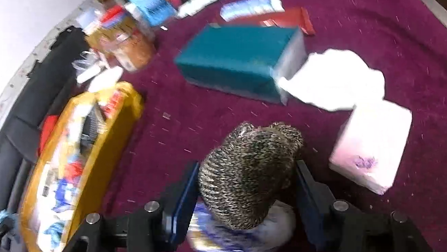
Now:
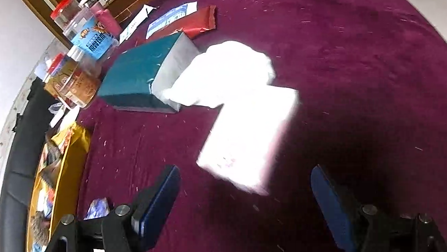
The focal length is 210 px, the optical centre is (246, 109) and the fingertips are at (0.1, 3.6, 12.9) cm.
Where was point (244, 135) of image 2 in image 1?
[377, 141]
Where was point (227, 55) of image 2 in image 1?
[346, 64]
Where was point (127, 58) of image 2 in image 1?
[224, 34]
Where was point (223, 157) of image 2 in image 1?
[360, 157]
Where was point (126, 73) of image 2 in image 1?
[227, 48]
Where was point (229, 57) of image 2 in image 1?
[348, 66]
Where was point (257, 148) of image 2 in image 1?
[394, 154]
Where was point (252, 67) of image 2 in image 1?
[368, 82]
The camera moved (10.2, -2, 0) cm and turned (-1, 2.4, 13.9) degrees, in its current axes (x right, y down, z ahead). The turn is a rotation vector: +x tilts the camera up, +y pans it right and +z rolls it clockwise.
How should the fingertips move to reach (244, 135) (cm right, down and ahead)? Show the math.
Match in image 1: (377, 141)
Lens distortion: too large to triangulate
Depth ≈ 14.5 cm
Right of the camera = (x − centre x) × depth ÷ focal length = (244 − 246) × 14.5 ÷ 210 = -0.1 cm
Down from the camera = (y − centre y) × depth ÷ focal length = (135 − 109) × 14.5 ÷ 210 = 1.8 cm
Offset = (right, down, depth) − fingertips = (-0.1, 1.8, 14.5) − (0.1, 3.6, 12.9) = (-0.2, -1.8, 1.6) cm
Between the fingers? no
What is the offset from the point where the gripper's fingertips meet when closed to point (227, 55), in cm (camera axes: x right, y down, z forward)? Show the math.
Match in image 1: (346, 64)
Lens distortion: too large to triangulate
Depth ≈ 19.3 cm
Right of the camera = (x − centre x) × depth ÷ focal length = (227 − 246) × 19.3 ÷ 210 = -1.7 cm
Down from the camera = (y − centre y) × depth ÷ focal length = (55 − 109) × 19.3 ÷ 210 = -5.0 cm
Offset = (right, down, depth) − fingertips = (-1.7, -5.0, 19.3) − (0.1, 3.6, 12.9) = (-1.8, -8.6, 6.4) cm
Between the fingers? no
